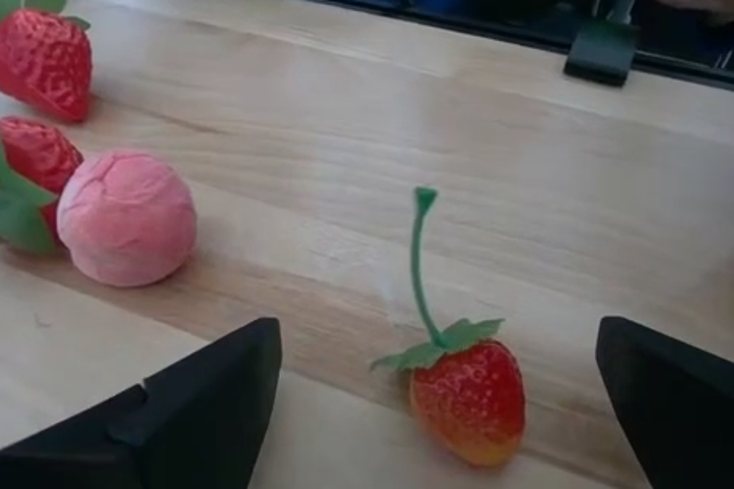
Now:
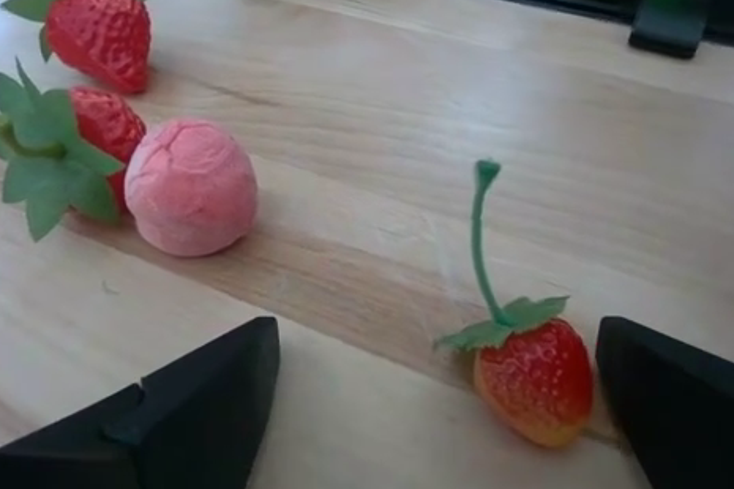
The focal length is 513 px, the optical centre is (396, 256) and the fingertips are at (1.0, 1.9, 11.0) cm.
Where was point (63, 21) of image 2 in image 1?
out of view
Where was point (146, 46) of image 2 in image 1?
[87, 75]
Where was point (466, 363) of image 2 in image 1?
[402, 385]
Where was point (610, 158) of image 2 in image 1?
[546, 181]
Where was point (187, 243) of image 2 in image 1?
[123, 274]
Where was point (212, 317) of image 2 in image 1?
[150, 348]
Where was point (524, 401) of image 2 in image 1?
[456, 421]
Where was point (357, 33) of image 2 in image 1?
[305, 62]
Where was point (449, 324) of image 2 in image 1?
[387, 347]
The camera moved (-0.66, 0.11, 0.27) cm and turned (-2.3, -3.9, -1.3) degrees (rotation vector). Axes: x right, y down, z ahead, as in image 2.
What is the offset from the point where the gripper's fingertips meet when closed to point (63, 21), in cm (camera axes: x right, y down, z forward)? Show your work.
In image 1: out of view, so can't triangulate
Depth by eye ≈ 16.5 cm
Right of the camera ≈ -10.9 cm
Down from the camera ≈ -7.7 cm
Offset = (right, down, depth) − fingertips = (-10.9, -7.7, 16.5) − (1.0, 1.9, 11.0) = (-11.9, -9.6, 5.5) cm
Between the fingers? no
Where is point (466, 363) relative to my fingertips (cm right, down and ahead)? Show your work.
In image 1: (402, 385)
Lens distortion: small
Corrected for the turn = (402, 385) rotated by (2.3, 3.9, 1.3) degrees = (434, 364)
Parallax in x = 434 − 466 = -32 px
Pixels from centre = 434 − 396 = 38 px
Depth = (focal length × move right − pixels from centre × move ahead) / parallax = (513 × (-0.66) − 38 × 0.27) / (-32) = (-338.58 − 10.26) / (-32) = -348.84 / (-32) = 10.9 cm
Right of the camera = (x − centre x) × depth / focal length = (466 − 396) × 10.9 / 513 = 1.5 cm
Down from the camera = (y − centre y) × depth / focal length = (363 − 256) × 10.9 / 513 = 2.3 cm
Offset = (right, down, depth) − fingertips = (1.5, 2.3, 10.9) − (1.0, 1.9, 11.0) = (0.5, 0.4, -0.1) cm
Between the fingers? yes
